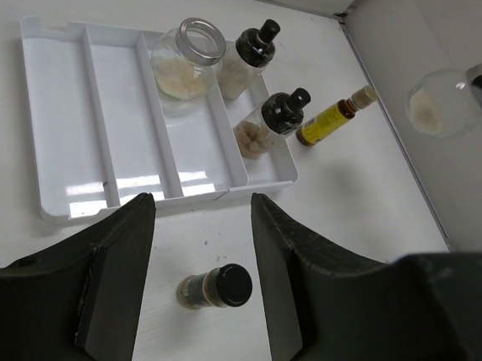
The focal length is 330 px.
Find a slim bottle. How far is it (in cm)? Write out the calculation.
Pixel: (322, 125)
Edge pixels: (300, 140), (374, 90)
Size in the image = sqrt((374 - 300)^2 + (140 - 90)^2) = 89 px
Actual size: about 15.3 cm
Distance = focal length * actual size / size in the image = 330 * 15.3 / 89 = 56.7 cm
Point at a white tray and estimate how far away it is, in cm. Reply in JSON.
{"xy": [114, 141], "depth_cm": 43.4}
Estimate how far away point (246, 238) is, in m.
0.475
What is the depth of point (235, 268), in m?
0.332
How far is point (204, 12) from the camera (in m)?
0.633
